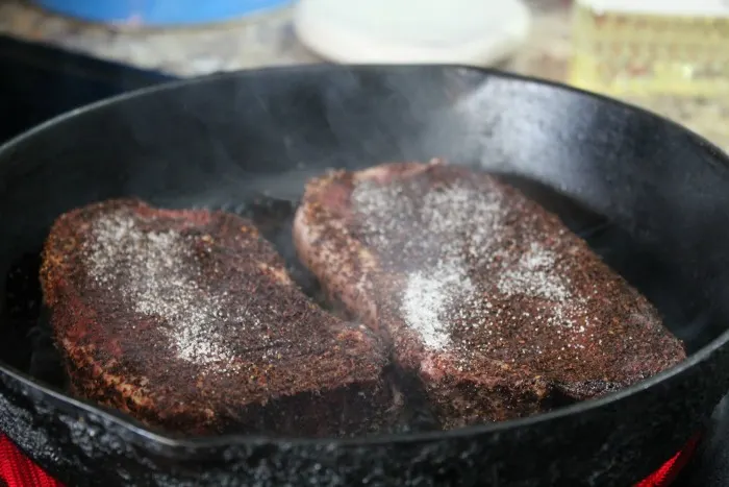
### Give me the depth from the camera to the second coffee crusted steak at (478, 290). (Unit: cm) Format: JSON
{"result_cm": 43.2}

